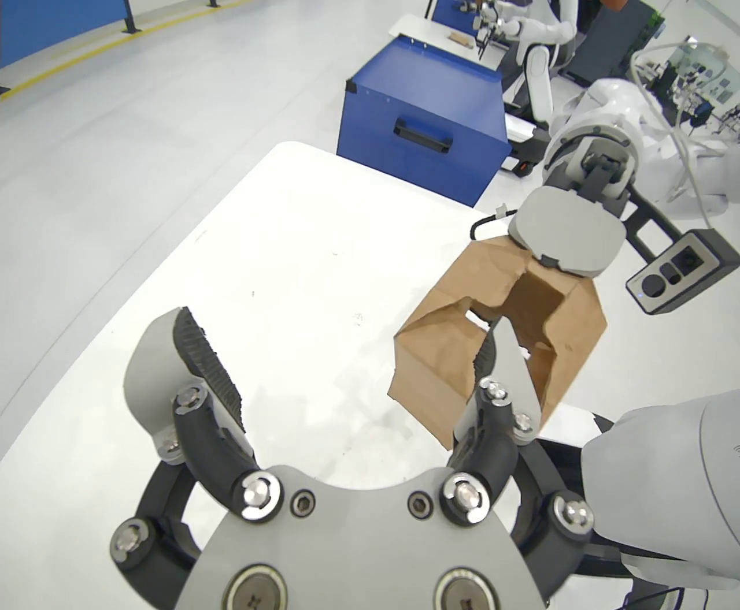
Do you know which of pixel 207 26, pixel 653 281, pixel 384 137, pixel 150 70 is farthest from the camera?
pixel 207 26

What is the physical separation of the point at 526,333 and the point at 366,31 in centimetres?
483.1

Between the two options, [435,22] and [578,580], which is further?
[435,22]

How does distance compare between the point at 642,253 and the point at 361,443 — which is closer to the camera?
the point at 642,253

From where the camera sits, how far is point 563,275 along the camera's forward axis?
0.152 metres

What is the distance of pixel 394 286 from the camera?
0.487 m

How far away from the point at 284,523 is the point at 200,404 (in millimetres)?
38

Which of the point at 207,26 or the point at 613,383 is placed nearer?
the point at 613,383

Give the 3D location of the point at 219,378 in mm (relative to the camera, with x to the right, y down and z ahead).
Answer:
(-48, 22, 93)

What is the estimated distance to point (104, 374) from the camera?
12.61 inches

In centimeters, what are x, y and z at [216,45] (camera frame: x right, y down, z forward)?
(-134.9, -250.9, 240.9)

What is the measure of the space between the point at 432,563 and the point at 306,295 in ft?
1.348

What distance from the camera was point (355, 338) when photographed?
0.420 metres

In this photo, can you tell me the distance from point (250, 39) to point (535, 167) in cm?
307.9

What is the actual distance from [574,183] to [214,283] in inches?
17.21

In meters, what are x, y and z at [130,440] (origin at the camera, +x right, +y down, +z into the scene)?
(-0.257, 0.143, 0.294)

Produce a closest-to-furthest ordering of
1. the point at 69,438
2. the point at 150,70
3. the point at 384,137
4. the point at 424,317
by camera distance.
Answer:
the point at 424,317 → the point at 69,438 → the point at 384,137 → the point at 150,70

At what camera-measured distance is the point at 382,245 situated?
20.99 inches

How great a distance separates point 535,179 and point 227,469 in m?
2.969

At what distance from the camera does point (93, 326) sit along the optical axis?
0.989m

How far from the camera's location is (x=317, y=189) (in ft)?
1.887

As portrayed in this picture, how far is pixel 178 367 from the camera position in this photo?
8.0 centimetres

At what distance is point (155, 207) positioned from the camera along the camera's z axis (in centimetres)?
132.8
